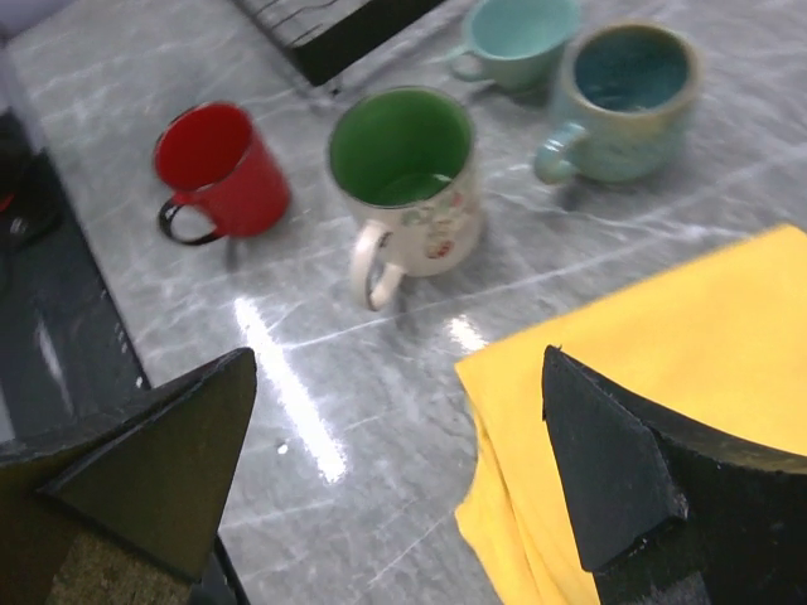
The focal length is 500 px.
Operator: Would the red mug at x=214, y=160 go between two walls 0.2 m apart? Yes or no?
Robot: yes
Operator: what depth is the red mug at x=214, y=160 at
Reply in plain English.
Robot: The depth is 0.449 m.
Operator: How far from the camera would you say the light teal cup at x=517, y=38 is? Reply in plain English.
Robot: 0.462 m from the camera.
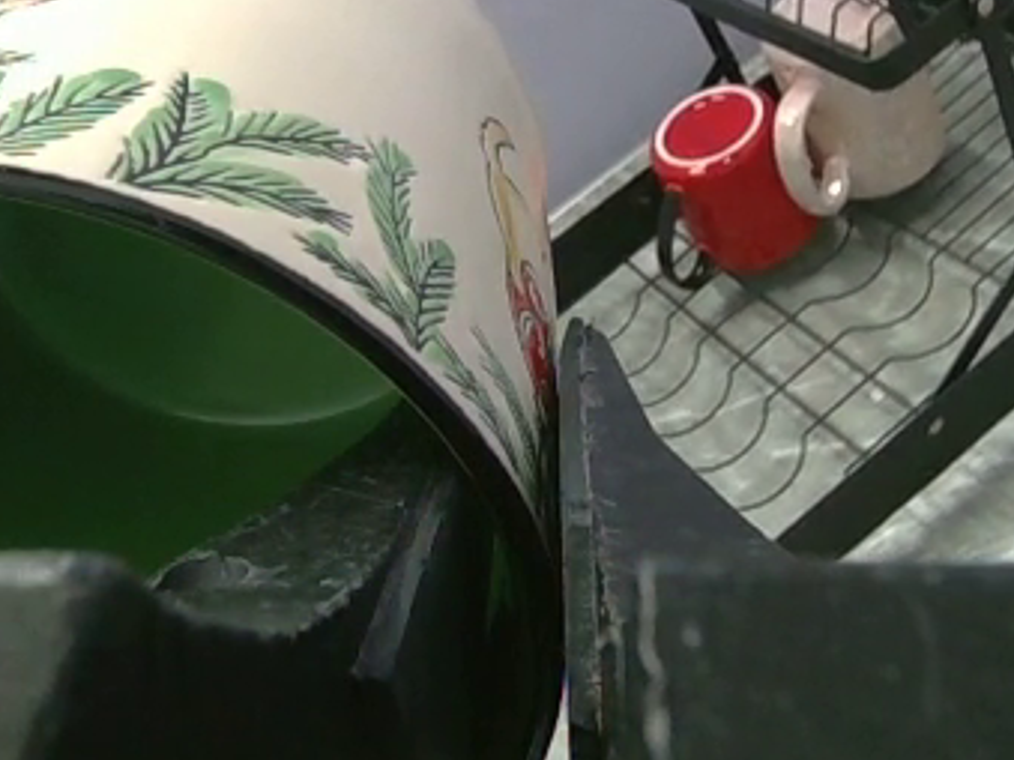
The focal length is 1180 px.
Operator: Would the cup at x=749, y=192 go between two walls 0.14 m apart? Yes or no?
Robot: yes
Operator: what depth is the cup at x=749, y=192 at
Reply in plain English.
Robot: The depth is 0.696 m.
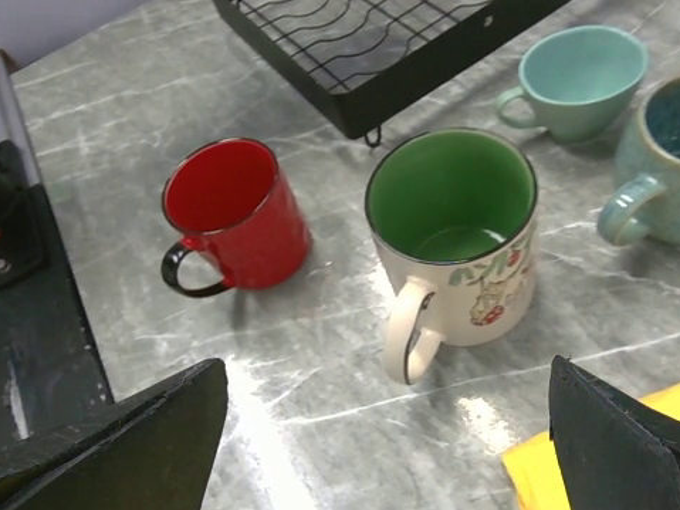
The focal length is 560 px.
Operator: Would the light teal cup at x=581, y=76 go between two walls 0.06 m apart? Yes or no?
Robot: no
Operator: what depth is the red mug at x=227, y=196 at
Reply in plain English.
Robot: The depth is 0.445 m.
